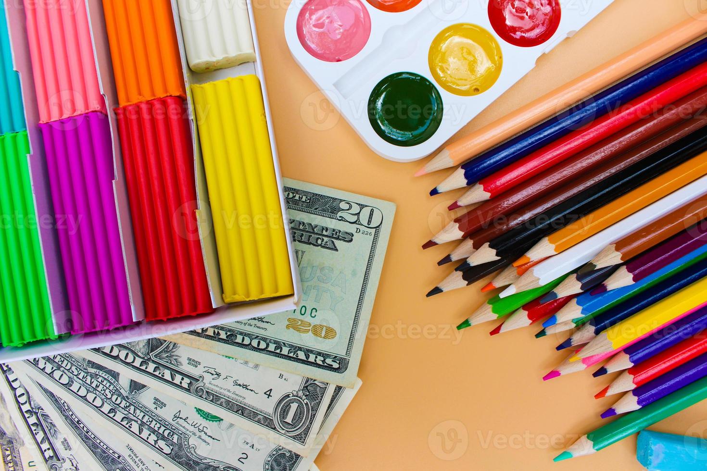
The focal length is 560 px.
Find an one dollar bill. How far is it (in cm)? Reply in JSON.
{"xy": [227, 389], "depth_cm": 20.1}
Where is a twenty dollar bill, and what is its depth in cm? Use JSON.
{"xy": [326, 289], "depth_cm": 19.7}
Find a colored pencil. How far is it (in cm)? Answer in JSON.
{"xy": [506, 305], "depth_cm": 18.9}
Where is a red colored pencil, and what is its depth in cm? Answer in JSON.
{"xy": [531, 314], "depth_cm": 18.9}
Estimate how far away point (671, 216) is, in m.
0.17
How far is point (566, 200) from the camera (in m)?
0.18
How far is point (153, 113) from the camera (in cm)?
16.9
